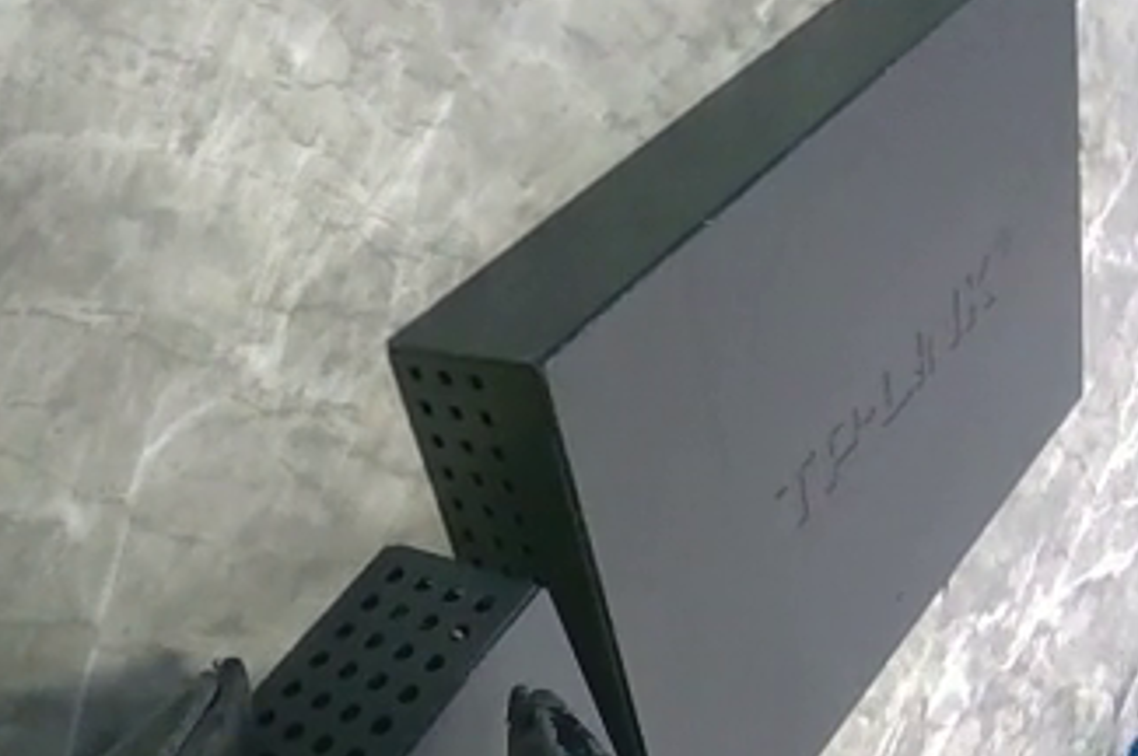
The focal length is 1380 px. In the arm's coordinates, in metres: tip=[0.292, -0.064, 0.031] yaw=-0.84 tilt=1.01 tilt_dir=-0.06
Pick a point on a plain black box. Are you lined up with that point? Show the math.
Plain black box: at (744, 397)
Spot straight below the gripper: (342, 698)
Error right in the image ~ 0.067 m
Error up in the image ~ 0.028 m
Image right, in the arm's axes = (cos(yaw), sin(yaw)) = (cos(-0.84), sin(-0.84)) = (0.667, -0.745)
Image up, in the arm's axes = (-sin(yaw), cos(yaw)) = (0.745, 0.667)
Move = error right * image right + error up * image up = 0.067 * (0.667, -0.745) + 0.028 * (0.745, 0.667) = (0.066, -0.031) m
Target = tip + move = (0.292, -0.064) + (0.066, -0.031) = (0.358, -0.095) m
Distance to move = sqrt(0.066**2 + (-0.031)**2) = 0.073 m
Lined up (within 0.02 m)? 0.073 >= 0.02, so no
